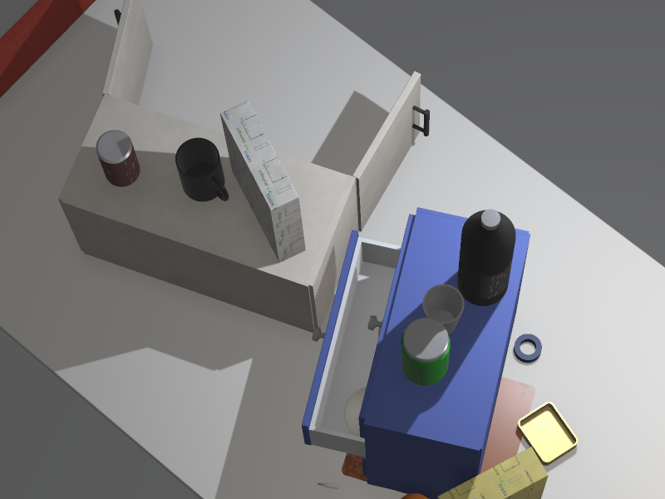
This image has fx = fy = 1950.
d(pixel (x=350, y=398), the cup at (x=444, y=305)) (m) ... 0.33
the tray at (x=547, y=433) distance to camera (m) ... 3.73
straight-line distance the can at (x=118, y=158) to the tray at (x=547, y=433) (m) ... 0.97
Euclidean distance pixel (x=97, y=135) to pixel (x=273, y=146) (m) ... 0.43
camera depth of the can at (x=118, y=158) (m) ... 3.52
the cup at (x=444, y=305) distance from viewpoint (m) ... 3.34
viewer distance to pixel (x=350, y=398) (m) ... 3.57
